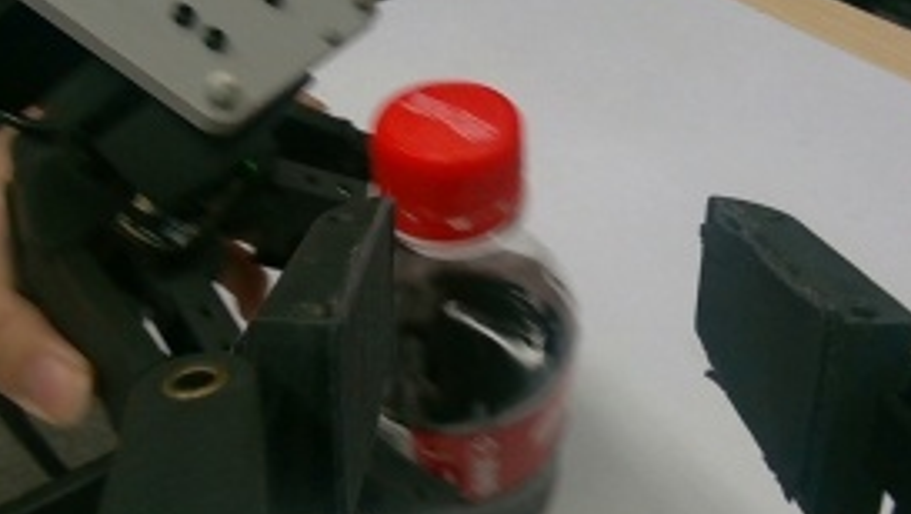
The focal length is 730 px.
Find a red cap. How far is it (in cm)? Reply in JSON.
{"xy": [448, 158], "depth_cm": 13.8}
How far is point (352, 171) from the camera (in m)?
0.222
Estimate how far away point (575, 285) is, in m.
0.363
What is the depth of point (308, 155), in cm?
21.5
